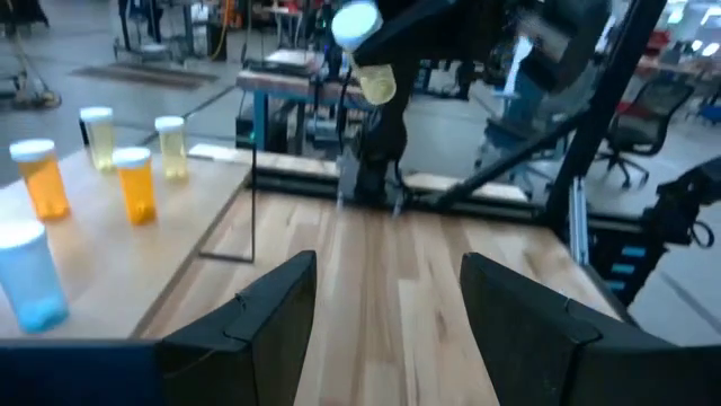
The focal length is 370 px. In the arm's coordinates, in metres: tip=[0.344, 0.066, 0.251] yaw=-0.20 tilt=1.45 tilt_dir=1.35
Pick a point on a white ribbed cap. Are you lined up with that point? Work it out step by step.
White ribbed cap: pixel (131, 158)
Going straight down, the gripper lands: below the picture
Offset right in the picture ≈ -0.188 m
Offset up in the picture ≈ 0.180 m
Picture right, in the arm's axes = (cos(yaw), sin(yaw)) = (cos(-0.20), sin(-0.20)) = (0.980, -0.199)
Picture up, in the arm's axes = (-sin(yaw), cos(yaw)) = (0.199, 0.980)
Move = offset right × picture right + offset up × picture up = -0.188 × (0.980, -0.199) + 0.180 × (0.199, 0.980) = (-0.148, 0.214) m
New position = tip + move = (0.344, 0.066) + (-0.148, 0.214) = (0.196, 0.280) m
Length of the move = √((-0.148)² + 0.214²) = 0.260 m
Lined up (within 0.02 m)? 0.260 ≥ 0.02, so no
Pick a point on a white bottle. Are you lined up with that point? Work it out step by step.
White bottle: pixel (356, 23)
Going straight down, the gripper lands: below the picture
Offset right in the picture ≈ -0.022 m
Offset up in the picture ≈ 0.154 m
Picture right, in the arm's axes = (cos(yaw), sin(yaw)) = (cos(-0.20), sin(-0.20)) = (0.980, -0.199)
Picture up, in the arm's axes = (-sin(yaw), cos(yaw)) = (0.199, 0.980)
Move = offset right × picture right + offset up × picture up = -0.022 × (0.980, -0.199) + 0.154 × (0.199, 0.980) = (0.009, 0.155) m
New position = tip + move = (0.344, 0.066) + (0.009, 0.155) = (0.353, 0.221) m
Length of the move = √(0.009² + 0.155²) = 0.155 m
Lined up (within 0.02 m)? 0.155 ≥ 0.02, so no
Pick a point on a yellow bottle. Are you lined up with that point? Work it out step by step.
Yellow bottle: pixel (30, 151)
Going straight down, the gripper lands: below the picture
Offset right in the picture ≈ -0.259 m
Offset up in the picture ≈ 0.173 m
Picture right, in the arm's axes = (cos(yaw), sin(yaw)) = (cos(-0.20), sin(-0.20)) = (0.980, -0.199)
Picture up, in the arm's axes = (-sin(yaw), cos(yaw)) = (0.199, 0.980)
Move = offset right × picture right + offset up × picture up = -0.259 × (0.980, -0.199) + 0.173 × (0.199, 0.980) = (-0.219, 0.221) m
New position = tip + move = (0.344, 0.066) + (-0.219, 0.221) = (0.125, 0.287) m
Length of the move = √((-0.219)² + 0.221²) = 0.311 m
Lined up (within 0.02 m)? 0.311 ≥ 0.02, so no
